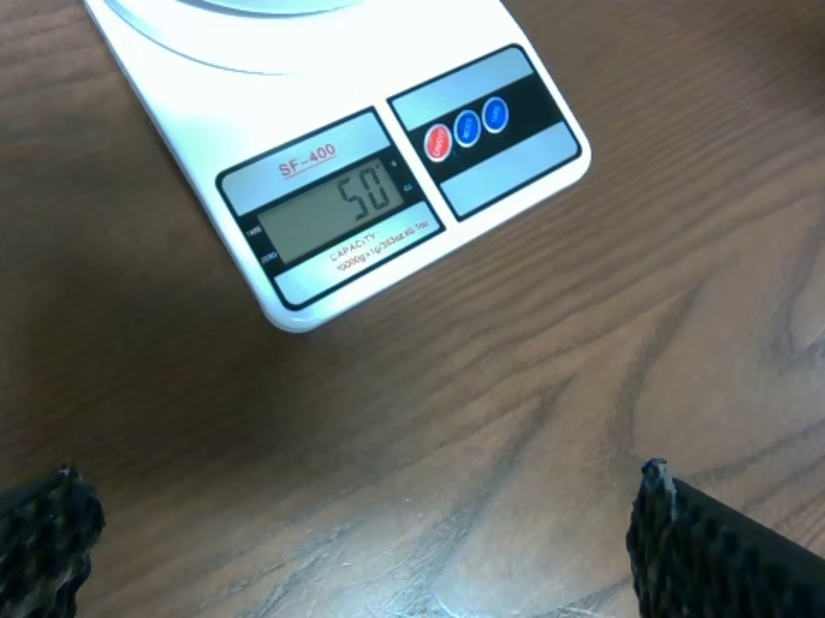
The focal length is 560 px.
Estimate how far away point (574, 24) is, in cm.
26.8
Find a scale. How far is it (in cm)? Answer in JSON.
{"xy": [366, 122], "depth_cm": 21.0}
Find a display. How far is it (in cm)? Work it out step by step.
Location: (358, 196)
Edge pixels: (271, 239), (390, 179)
Apparent size = sqrt((390 - 271)^2 + (239 - 179)^2) = 133 px
Actual size ≈ 5.0 cm
Depth = focal length * actual size / apparent size = 560 * 5.0 / 133 = 21.1 cm
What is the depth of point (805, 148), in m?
0.27
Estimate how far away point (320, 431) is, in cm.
19.5
